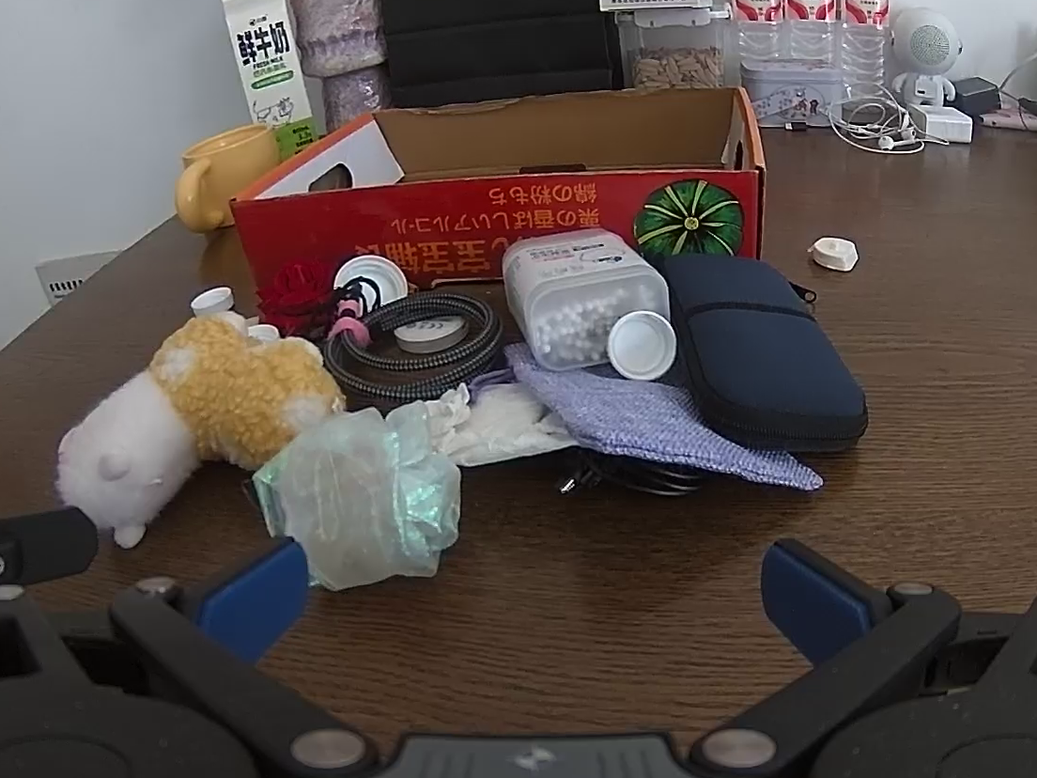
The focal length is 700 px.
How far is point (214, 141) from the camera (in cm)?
62.2
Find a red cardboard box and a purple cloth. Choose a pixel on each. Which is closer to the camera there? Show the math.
Red cardboard box: at (439, 190), depth ≈ 37.2 cm
Purple cloth: at (611, 414), depth ≈ 23.2 cm
Depths: 23.2 < 37.2
Closer: purple cloth
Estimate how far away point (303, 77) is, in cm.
75.4
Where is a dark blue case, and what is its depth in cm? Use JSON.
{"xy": [767, 376], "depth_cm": 25.4}
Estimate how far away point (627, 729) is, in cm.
17.7
